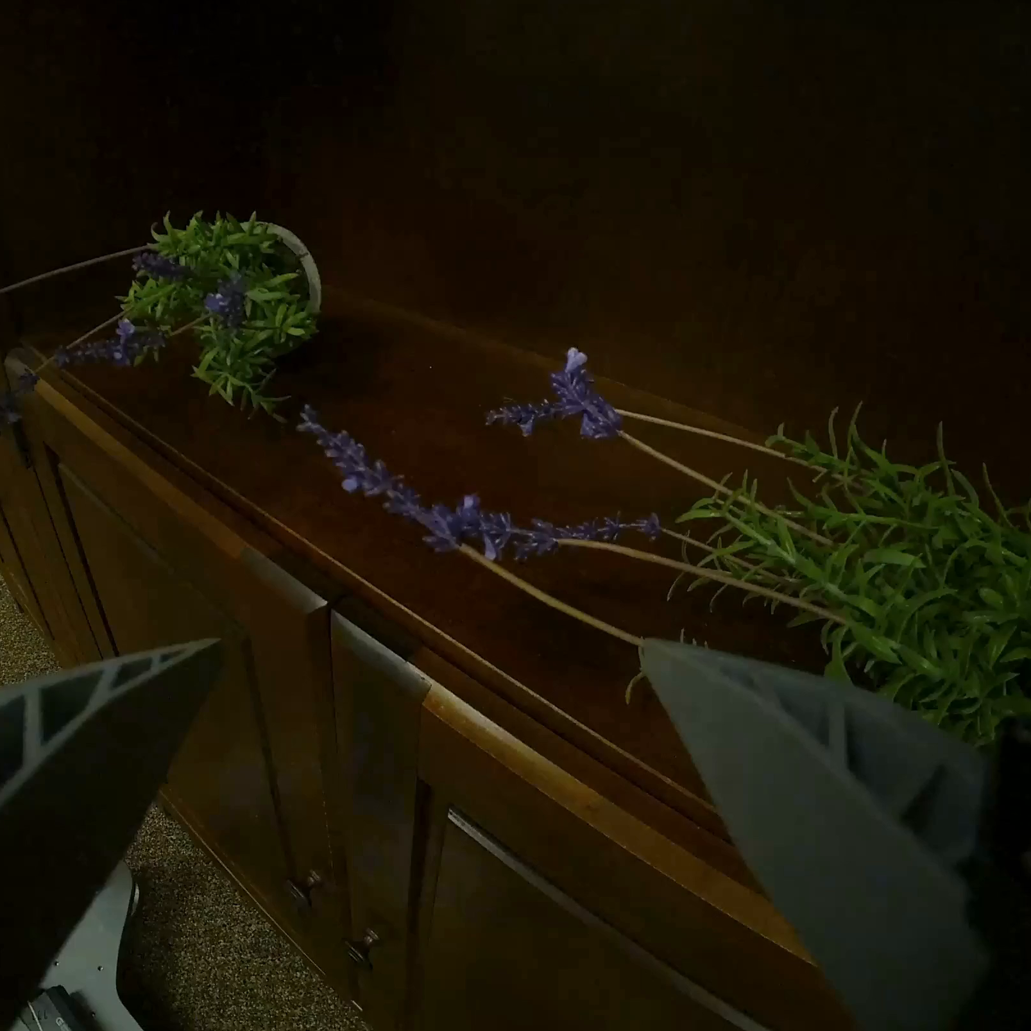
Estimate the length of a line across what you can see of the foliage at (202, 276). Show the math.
Real size ≈ 10.8 cm
Edges: (151, 233), (288, 350)
Size in pixels = sqrt((288 - 151)^2 + (350 - 233)^2) = 180 px
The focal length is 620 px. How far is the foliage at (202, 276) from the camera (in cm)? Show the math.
Depth = focal length * real size / size in pixels = 620 * 10.8 / 180 = 37.2 cm
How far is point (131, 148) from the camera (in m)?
0.523
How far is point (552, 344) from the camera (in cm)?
49.0
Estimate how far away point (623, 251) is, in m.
0.423
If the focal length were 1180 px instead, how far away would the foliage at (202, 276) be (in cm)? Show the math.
Depth = focal length * real size / size in pixels = 1180 * 10.8 / 180 = 70.8 cm
